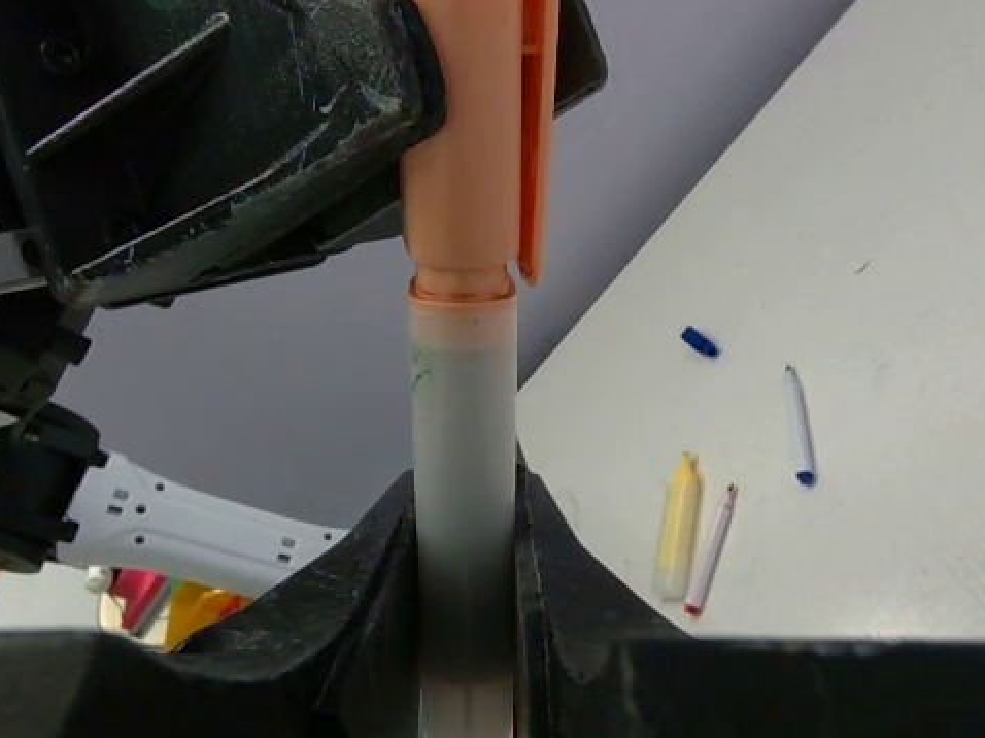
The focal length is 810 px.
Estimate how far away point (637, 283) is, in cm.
72.4
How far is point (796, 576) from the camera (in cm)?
47.0
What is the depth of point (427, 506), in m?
0.112
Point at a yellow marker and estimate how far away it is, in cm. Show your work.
Position in the image: (687, 485)
Edges: (667, 599), (691, 454)
Size in pixels = √((691 - 667)² + (599 - 454)²) = 147 px
Physical size ≈ 10.3 cm
Distance from the camera = focal length · physical size / size in pixels = 810 · 10.3 / 147 = 56.8 cm
